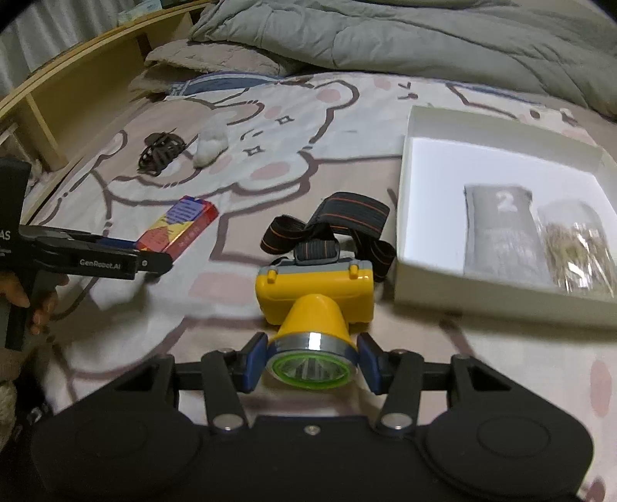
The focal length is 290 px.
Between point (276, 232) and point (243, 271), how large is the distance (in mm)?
79

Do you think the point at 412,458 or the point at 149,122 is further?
the point at 149,122

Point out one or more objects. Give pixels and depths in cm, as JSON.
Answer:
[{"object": "bed", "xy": [347, 100], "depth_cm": 43.0}]

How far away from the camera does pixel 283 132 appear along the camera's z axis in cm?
41.4

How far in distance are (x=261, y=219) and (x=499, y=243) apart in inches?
8.81

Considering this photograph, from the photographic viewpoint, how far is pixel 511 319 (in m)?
0.180

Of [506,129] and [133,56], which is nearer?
[506,129]

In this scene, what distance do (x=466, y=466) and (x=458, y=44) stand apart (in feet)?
2.617

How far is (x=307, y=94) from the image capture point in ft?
1.549

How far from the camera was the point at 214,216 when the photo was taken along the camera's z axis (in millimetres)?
298

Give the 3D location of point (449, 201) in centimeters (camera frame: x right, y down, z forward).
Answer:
(13.7, -6.8, 26.5)

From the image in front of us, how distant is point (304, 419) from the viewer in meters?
0.057

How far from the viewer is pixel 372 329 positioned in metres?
0.199

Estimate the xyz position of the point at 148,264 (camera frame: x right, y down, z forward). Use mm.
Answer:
(-141, -3, 215)

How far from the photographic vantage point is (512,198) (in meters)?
0.222

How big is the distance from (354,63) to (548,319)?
0.699 metres

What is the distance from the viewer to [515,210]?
21.2cm

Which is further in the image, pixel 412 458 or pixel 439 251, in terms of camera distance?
pixel 439 251
